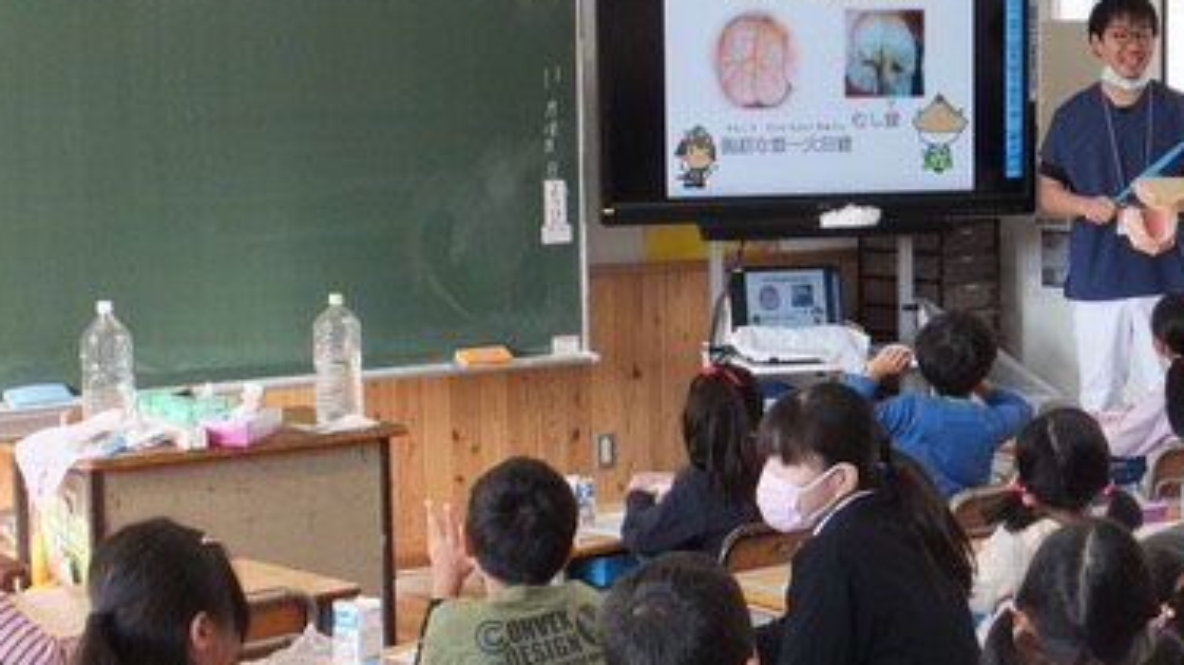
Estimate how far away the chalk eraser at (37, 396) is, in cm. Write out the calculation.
Endpoints: (1, 397), (72, 394)
Physical size ≈ 22.6 cm
Size in the image = √((72 - 1)² + (397 - 394)²) = 71 px
Focal length ≈ 2410 px
Depth = focal length · physical size / size in the image = 2410 · 22.6 / 71 = 767.1 cm
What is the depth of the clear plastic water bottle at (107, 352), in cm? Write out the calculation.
Endpoints: (104, 299), (109, 411)
Physical size ≈ 36.8 cm
Size in the image = √((109 - 104)² + (411 - 299)²) = 112 px
Depth = focal length · physical size / size in the image = 2410 · 36.8 / 112 = 791.9 cm
